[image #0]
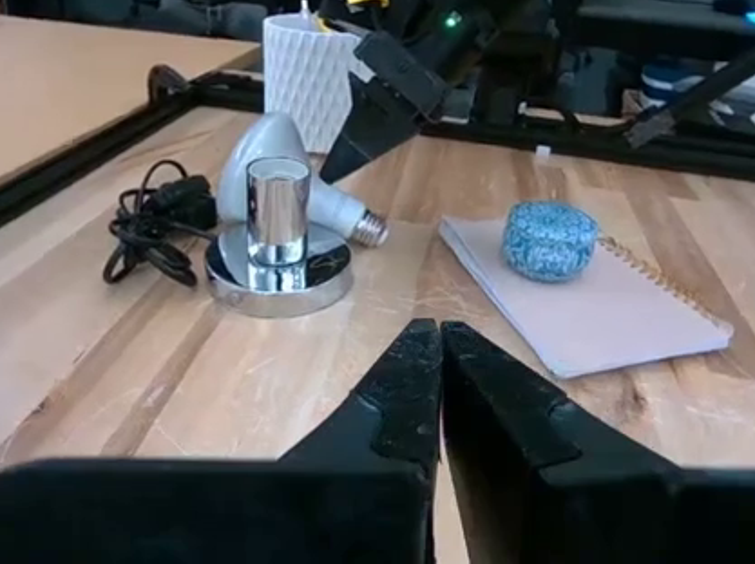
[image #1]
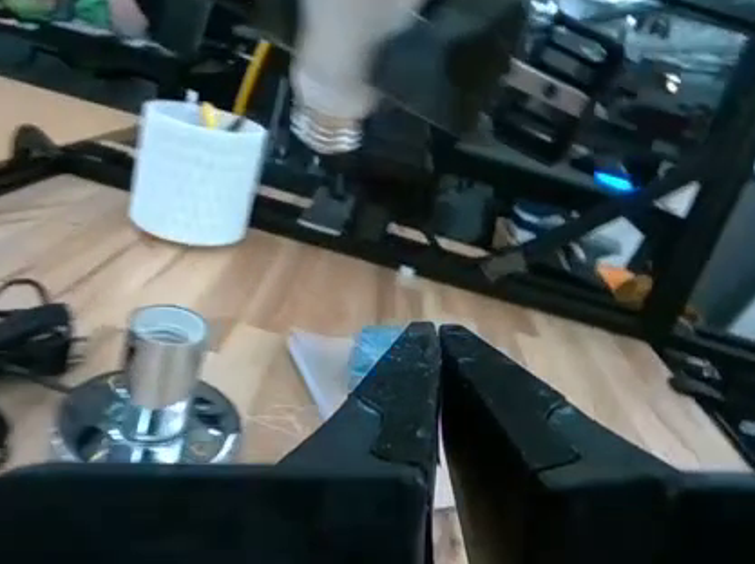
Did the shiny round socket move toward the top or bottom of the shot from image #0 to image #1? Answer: bottom
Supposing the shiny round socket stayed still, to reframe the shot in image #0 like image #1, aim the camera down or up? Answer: up
